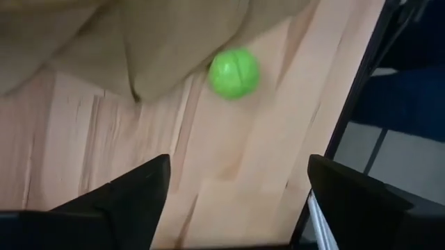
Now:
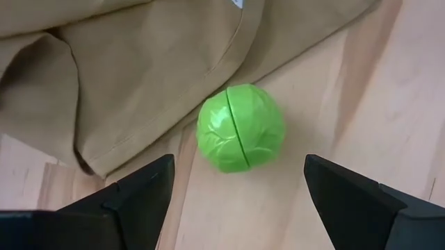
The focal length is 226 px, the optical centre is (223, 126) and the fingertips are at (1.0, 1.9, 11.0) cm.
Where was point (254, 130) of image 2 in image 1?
[248, 76]
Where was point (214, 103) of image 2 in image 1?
[224, 60]
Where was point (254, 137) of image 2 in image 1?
[248, 80]
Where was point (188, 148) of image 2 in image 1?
[197, 86]
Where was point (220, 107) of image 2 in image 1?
[229, 62]
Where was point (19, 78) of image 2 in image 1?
[87, 29]
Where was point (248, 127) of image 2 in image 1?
[245, 74]
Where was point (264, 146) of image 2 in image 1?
[250, 85]
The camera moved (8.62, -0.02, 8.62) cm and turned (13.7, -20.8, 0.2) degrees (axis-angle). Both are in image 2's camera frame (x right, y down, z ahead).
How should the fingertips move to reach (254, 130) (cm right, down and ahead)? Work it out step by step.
Same point in image 1: (248, 76)
Lens distortion: small
Corrected for the turn = (248, 76) rotated by (-13.7, 20.8, -0.2) degrees = (337, 129)
Disparity in x = 337 - 254 = 83 px
Pixels from centre = 337 - 223 = 114 px
Depth = (focal length * move right - pixels from centre * move ahead) / disparity = (226 * 8.62 - 114 * 8.62) / 83 = (1948.12 - 982.68) / 83 = 965.44 / 83 = 11.6 cm
Right of the camera = (x - centre x) * depth / focal length = (254 - 223) * 11.6 / 226 = 1.6 cm
Down from the camera = (y - centre y) * depth / focal length = (130 - 126) * 11.6 / 226 = 0.2 cm
Offset = (right, down, depth) - fingertips = (1.6, 0.2, 11.6) - (1.0, 1.9, 11.0) = (0.6, -1.7, 0.6) cm
Would the fingertips close on that exact spot? maybe
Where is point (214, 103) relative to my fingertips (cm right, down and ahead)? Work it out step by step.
Same point in image 1: (224, 60)
Lens distortion: small
Corrected for the turn = (224, 60) rotated by (-13.7, 20.8, -0.2) degrees = (308, 114)
Disparity in x = 308 - 214 = 94 px
Pixels from centre = 308 - 223 = 85 px
Depth = (focal length * move right - pixels from centre * move ahead) / disparity = (226 * 8.62 - 85 * 8.62) / 94 = (1948.12 - 732.7) / 94 = 1215.42 / 94 = 12.9 cm
Right of the camera = (x - centre x) * depth / focal length = (214 - 223) * 12.9 / 226 = -0.5 cm
Down from the camera = (y - centre y) * depth / focal length = (103 - 126) * 12.9 / 226 = -1.3 cm
Offset = (right, down, depth) - fingertips = (-0.5, -1.3, 12.9) - (1.0, 1.9, 11.0) = (-1.5, -3.2, 1.9) cm
Would the fingertips close on that exact spot? no
